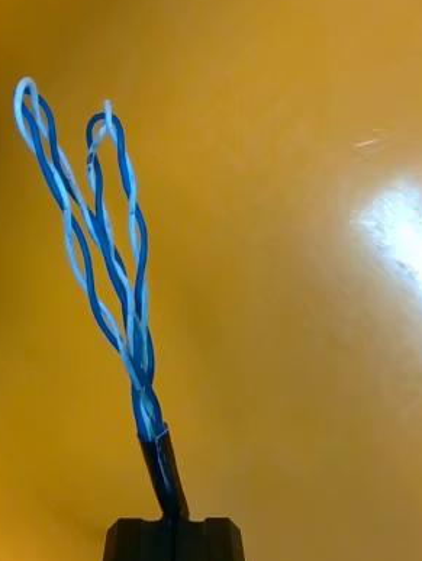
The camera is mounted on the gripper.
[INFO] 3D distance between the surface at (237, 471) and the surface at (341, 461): 31 mm
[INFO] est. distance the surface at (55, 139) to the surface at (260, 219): 53 mm
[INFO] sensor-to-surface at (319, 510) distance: 180 mm
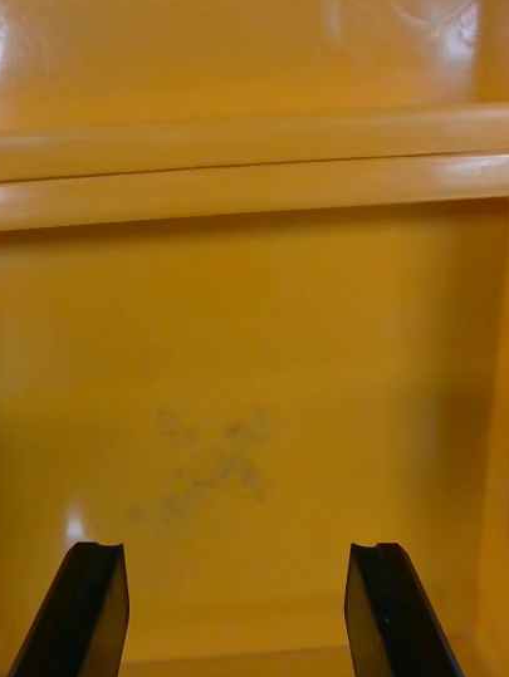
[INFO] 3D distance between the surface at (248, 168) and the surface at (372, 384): 141 mm
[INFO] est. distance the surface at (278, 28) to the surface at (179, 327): 139 mm
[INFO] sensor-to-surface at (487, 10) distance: 207 mm
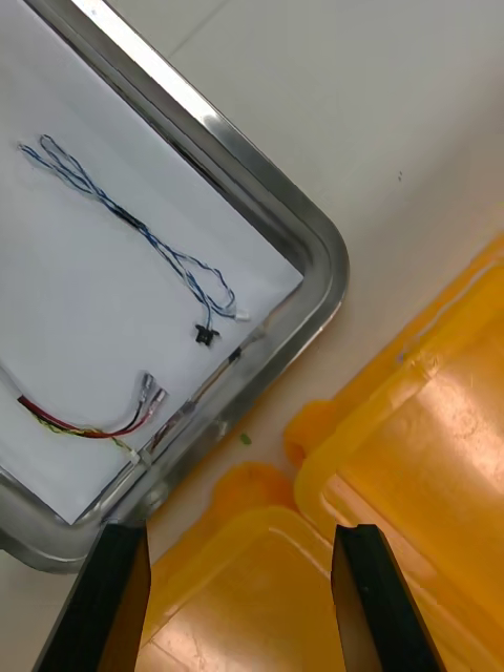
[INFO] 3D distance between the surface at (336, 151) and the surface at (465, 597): 315 mm
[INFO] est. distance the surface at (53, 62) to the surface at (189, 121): 85 mm
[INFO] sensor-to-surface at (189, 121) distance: 214 mm
